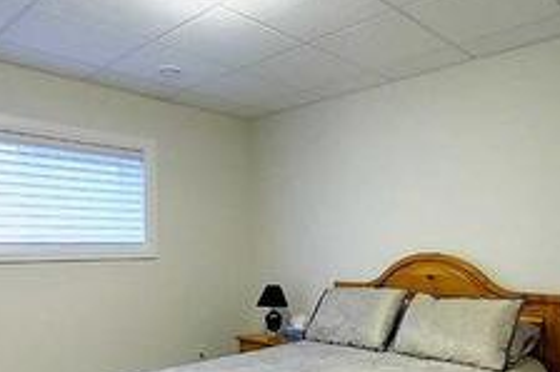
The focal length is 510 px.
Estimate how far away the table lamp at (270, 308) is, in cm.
378.7
